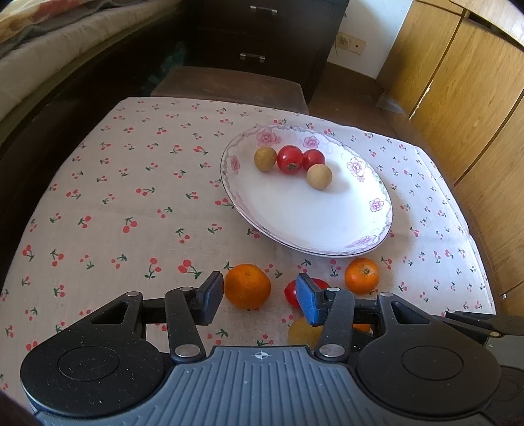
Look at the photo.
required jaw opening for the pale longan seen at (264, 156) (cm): 2.4
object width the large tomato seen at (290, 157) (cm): 2.9
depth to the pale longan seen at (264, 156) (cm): 25.5
